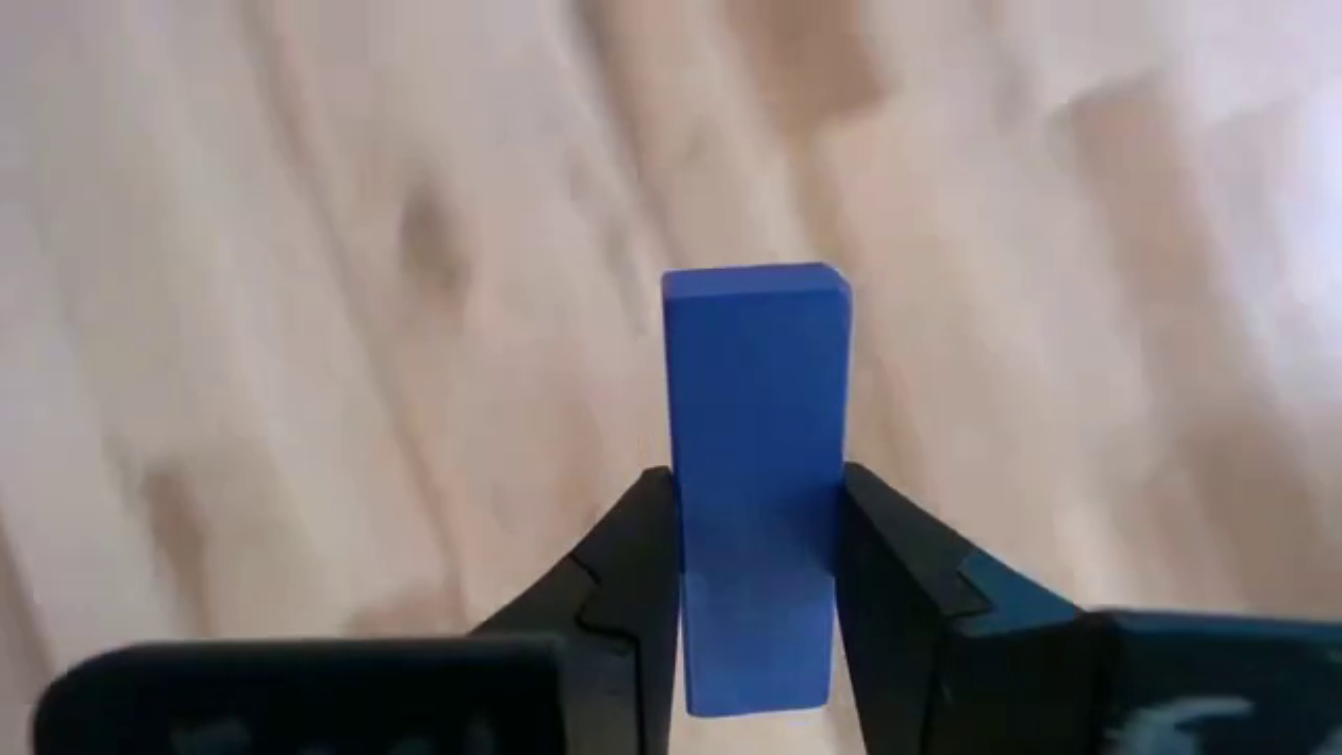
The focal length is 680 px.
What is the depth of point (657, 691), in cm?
7.7
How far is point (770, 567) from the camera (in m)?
0.099
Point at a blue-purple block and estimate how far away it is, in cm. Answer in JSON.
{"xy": [758, 454], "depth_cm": 9.3}
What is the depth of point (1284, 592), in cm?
20.9
